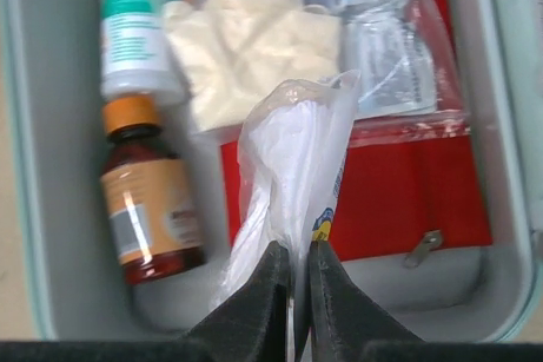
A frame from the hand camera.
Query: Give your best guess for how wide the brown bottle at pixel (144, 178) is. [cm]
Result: 4.2 cm.
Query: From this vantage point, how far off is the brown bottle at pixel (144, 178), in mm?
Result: 263 mm.
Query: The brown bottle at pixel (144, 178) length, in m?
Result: 0.098 m.
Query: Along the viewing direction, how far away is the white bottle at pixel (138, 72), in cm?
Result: 26.4 cm.
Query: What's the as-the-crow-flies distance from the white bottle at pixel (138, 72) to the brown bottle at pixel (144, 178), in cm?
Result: 5.5 cm.
